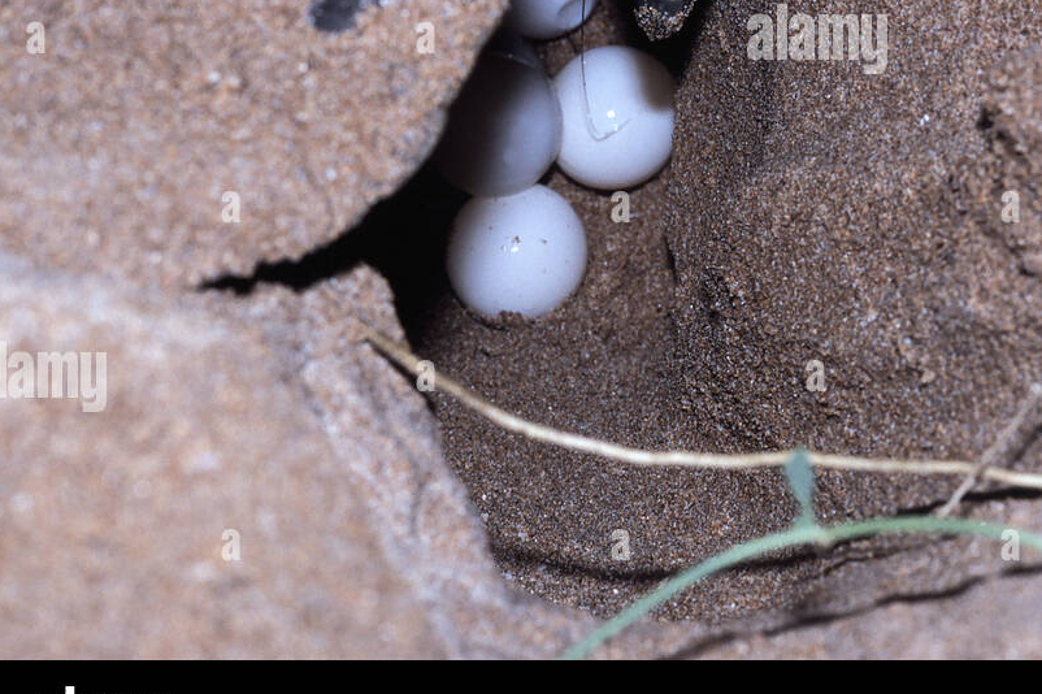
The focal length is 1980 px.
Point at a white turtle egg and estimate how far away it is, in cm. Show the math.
Pixel: (500, 129)
Endpoints: (473, 192), (532, 59)
Size in pixels = sqrt((532 - 473)^2 + (192 - 59)^2) = 145 px
True size ≈ 4.9 cm
Depth = focal length * true size / size in pixels = 1980 * 4.9 / 145 = 66.9 cm
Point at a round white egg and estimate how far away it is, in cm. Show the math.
Pixel: (615, 117)
Endpoints: (609, 189), (620, 44)
Size in pixels = sqrt((620 - 609)^2 + (189 - 44)^2) = 145 px
True size ≈ 5.1 cm
Depth = focal length * true size / size in pixels = 1980 * 5.1 / 145 = 69.6 cm
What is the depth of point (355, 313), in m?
0.50
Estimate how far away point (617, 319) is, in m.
0.70
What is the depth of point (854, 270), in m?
0.59
